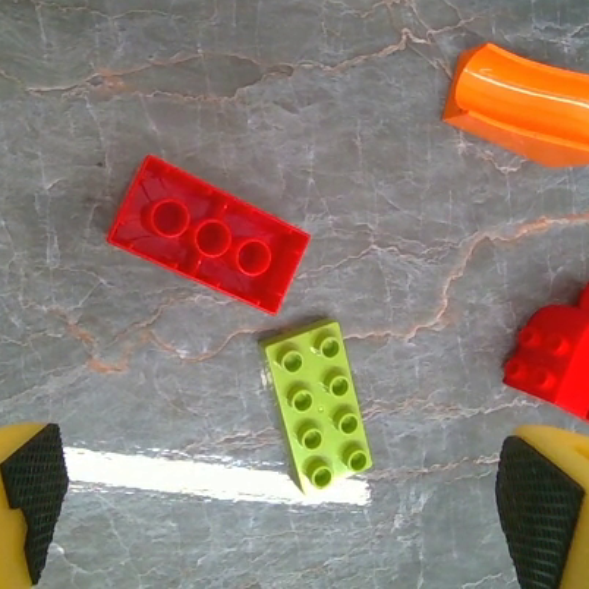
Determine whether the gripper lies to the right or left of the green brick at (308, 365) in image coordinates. left
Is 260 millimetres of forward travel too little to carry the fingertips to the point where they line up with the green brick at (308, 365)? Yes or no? No
